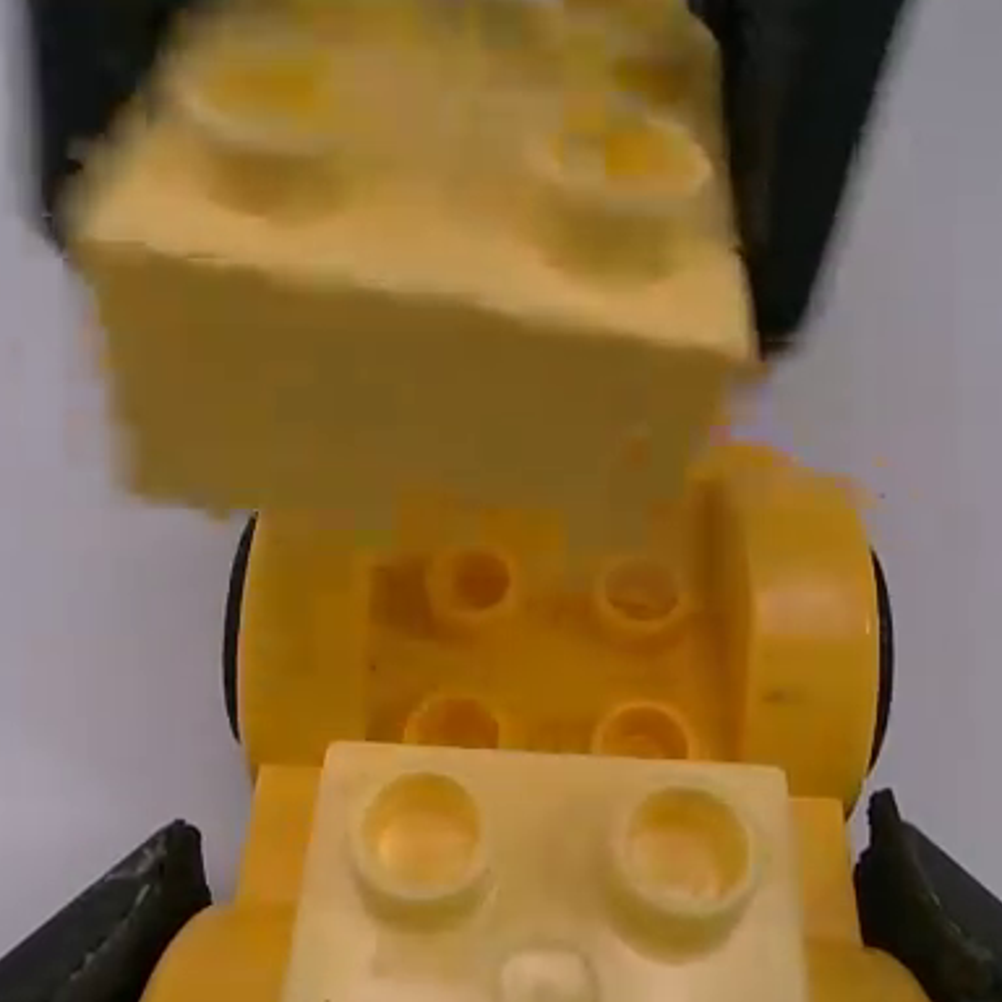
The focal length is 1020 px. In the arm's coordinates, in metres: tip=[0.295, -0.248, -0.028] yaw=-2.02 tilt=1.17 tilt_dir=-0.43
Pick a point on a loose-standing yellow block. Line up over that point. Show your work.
Loose-standing yellow block: at (405, 382)
Going straight down, the gripper lands at: (507, 888)
Gap right in the image ≈ -0.003 m
Gap up in the image ≈ 0.005 m
Image right, in the arm's axes = (cos(yaw), sin(yaw)) = (cos(-2.02), sin(-2.02)) = (-0.434, -0.901)
Image up, in the arm's axes = (-sin(yaw), cos(yaw)) = (0.901, -0.434)
Move = gap right × image right + gap up × image up = -0.003 × (-0.434, -0.901) + 0.005 × (0.901, -0.434) = (0.006, 0.001) m
Target = tip + move = (0.295, -0.248) + (0.006, 0.001) = (0.301, -0.247) m
Distance to move = √(0.006² + 0.001²) = 0.006 m
Lined up before the move (within 0.02 m)? 0.006 < 0.02, so yes
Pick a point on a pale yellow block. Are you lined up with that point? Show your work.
Pale yellow block: at (546, 998)
Going straight down, the gripper lands at: (507, 888)
Gap right in the image ≈ 0.004 m
Gap up in the image ≈ -0.018 m
Image right, in the arm's axes = (cos(yaw), sin(yaw)) = (cos(-2.02), sin(-2.02)) = (-0.434, -0.901)
Image up, in the arm's axes = (-sin(yaw), cos(yaw)) = (0.901, -0.434)
Move = gap right × image right + gap up × image up = 0.004 × (-0.434, -0.901) + (-0.018) × (0.901, -0.434) = (-0.018, 0.004) m
Target = tip + move = (0.295, -0.248) + (-0.018, 0.004) = (0.277, -0.244) m
Distance to move = √((-0.018)² + 0.004²) = 0.018 m
Lined up (within 0.02 m)? 0.018 < 0.02, so yes
